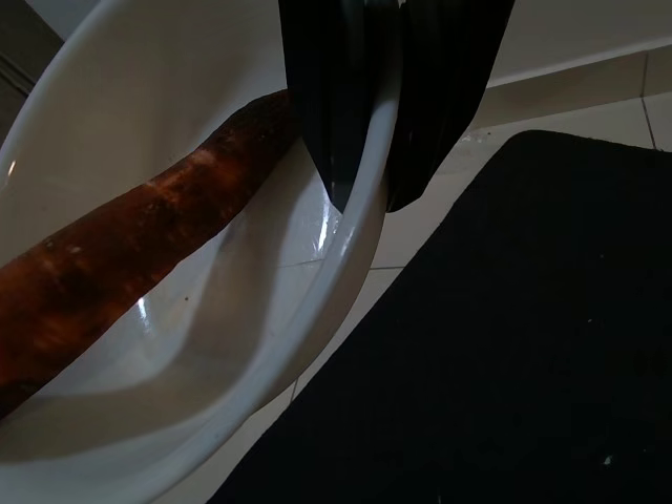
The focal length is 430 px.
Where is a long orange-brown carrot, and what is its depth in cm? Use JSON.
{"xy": [66, 289], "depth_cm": 9.8}
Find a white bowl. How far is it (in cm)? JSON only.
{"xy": [150, 74], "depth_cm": 15.3}
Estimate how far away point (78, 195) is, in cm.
16.0
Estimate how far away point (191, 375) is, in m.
0.129
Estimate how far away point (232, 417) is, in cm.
6.7
